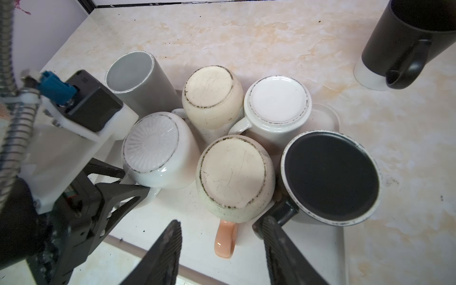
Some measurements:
### Which of the black mug at (380, 69) or the white mug at (277, 100) would come nearer the other if slid rightward in the camera's view?
1. the black mug
2. the white mug
2

### If a gripper meant to grasp the leftmost of the white mug at (277, 100) or the black mug at (380, 69) in the image slipped onto the other one, which did it end up grasping?
1. the white mug
2. the black mug
2

### If you swept your eyes up from the bottom edge of the picture, which of the cream mug at (235, 169) or the black mug at (380, 69) would you come to first?
1. the cream mug
2. the black mug
1

